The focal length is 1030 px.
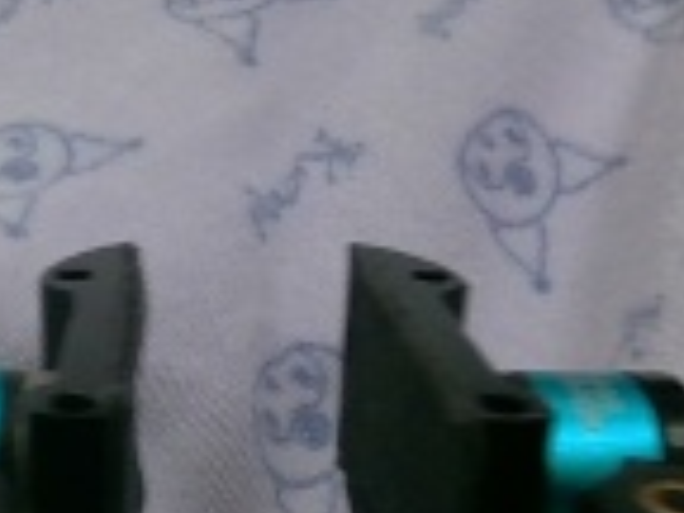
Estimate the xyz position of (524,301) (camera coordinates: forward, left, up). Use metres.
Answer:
(0.148, -0.024, -0.006)

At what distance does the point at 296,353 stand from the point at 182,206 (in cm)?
3.0

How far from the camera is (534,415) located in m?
0.08

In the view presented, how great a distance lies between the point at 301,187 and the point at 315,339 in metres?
0.03

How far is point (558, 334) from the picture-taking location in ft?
0.47

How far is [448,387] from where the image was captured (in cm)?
7.9

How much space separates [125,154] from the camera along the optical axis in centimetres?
15.4

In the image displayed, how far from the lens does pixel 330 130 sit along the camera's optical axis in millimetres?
167

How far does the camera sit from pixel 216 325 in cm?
13.2

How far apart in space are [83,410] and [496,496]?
1.18 inches

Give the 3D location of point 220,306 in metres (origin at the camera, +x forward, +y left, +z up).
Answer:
(0.134, 0.016, -0.007)

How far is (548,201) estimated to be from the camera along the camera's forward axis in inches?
6.46

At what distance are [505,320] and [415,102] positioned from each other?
45 millimetres

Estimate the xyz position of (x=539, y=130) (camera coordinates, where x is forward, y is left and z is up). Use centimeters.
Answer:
(17.4, -3.0, 2.0)

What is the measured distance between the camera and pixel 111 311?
88 millimetres

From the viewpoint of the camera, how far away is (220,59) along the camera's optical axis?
170 millimetres

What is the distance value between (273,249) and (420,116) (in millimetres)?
40
